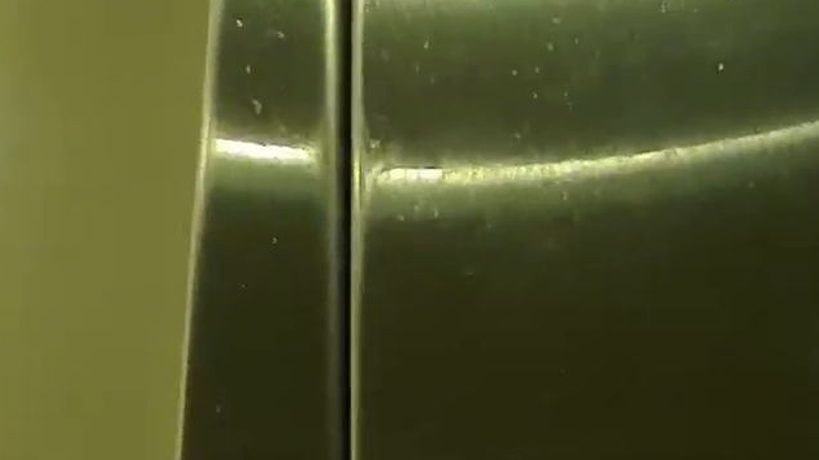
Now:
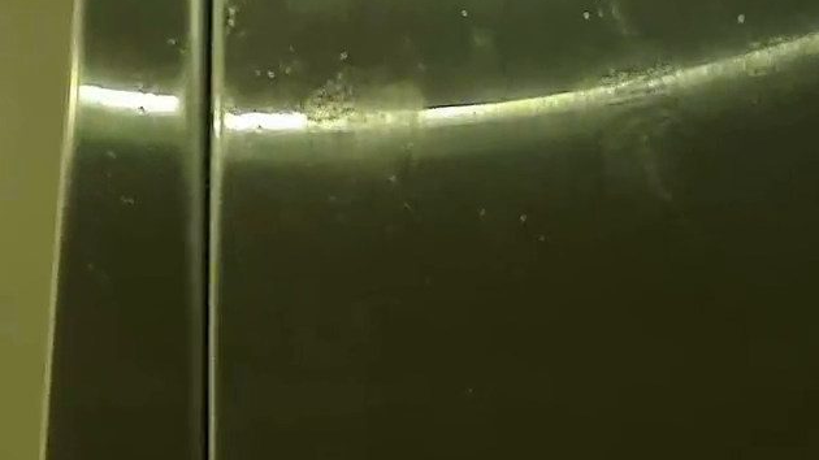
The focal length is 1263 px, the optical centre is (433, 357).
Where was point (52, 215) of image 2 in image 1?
[184, 256]
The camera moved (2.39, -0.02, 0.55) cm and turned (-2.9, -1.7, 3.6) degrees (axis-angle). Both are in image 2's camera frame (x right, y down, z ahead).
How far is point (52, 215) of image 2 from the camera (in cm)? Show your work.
Match in image 1: (184, 256)
Lens distortion: small
Without the rotation = (184, 256) rotated by (2.9, 1.7, -3.6) degrees = (214, 207)
Disparity in x = 214 − 52 = 162 px
Pixels from centre = 214 − 433 = -219 px
Depth = (focal length × move right − pixels from centre × move ahead) ÷ disparity = (1263 × 2.39 − (-219) × 0.55) ÷ 162 = (3018.57 − (-120.45)) ÷ 162 = 3139.02 ÷ 162 = 19.4 cm
